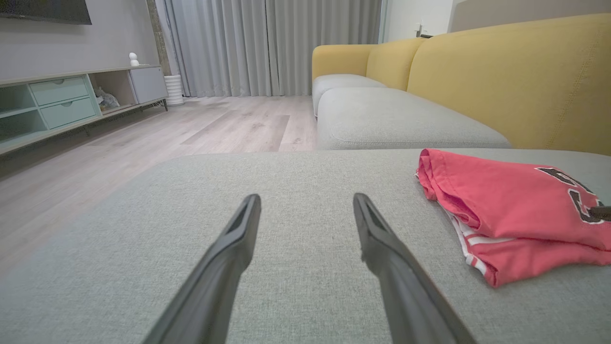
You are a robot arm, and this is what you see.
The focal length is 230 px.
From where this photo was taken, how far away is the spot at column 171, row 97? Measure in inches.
113.2 inches

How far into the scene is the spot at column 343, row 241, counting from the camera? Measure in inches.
9.3 inches

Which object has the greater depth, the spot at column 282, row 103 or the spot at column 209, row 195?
The spot at column 282, row 103

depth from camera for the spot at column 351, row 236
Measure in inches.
9.6 inches

